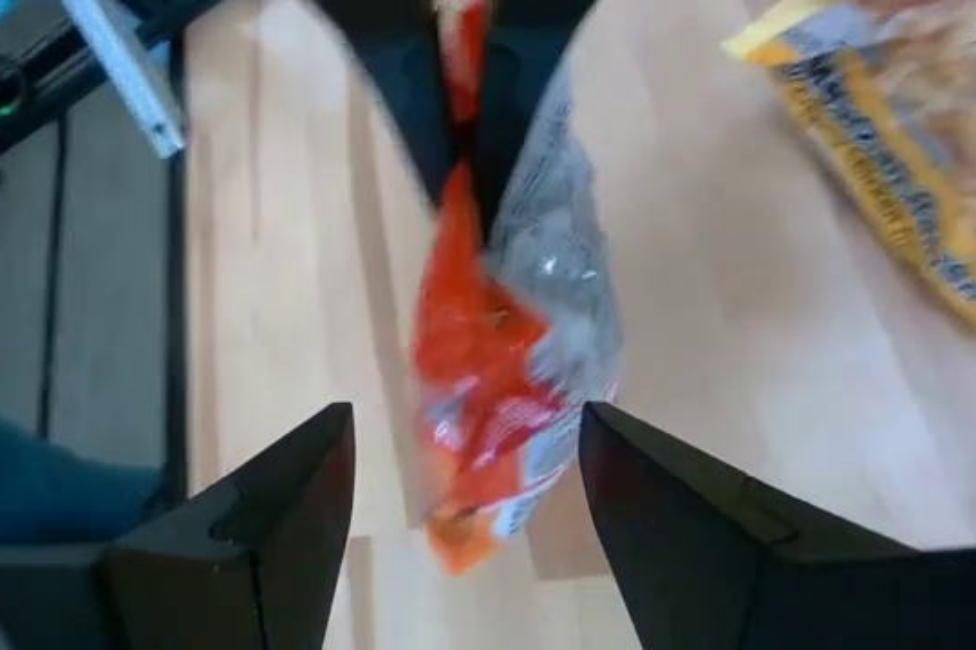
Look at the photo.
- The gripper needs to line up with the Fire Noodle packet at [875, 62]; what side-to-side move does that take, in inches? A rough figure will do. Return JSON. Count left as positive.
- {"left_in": -5}
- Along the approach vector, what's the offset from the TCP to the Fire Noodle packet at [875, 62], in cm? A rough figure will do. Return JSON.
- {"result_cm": 10}
